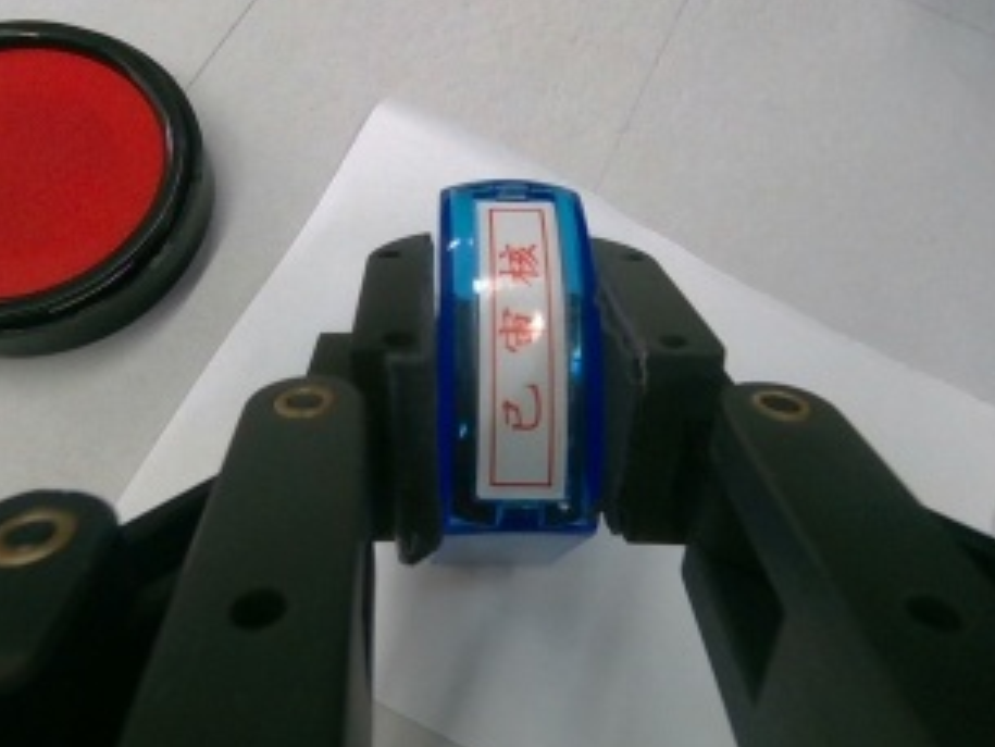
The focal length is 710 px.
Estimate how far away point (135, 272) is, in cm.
12.7
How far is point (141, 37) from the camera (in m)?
0.158
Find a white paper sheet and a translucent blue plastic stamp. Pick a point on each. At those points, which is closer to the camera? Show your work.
White paper sheet: at (539, 660), depth ≈ 12.1 cm
Translucent blue plastic stamp: at (517, 308), depth ≈ 9.6 cm
Compare the depths: 9.6 < 12.1
Answer: translucent blue plastic stamp
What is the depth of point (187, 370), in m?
0.134
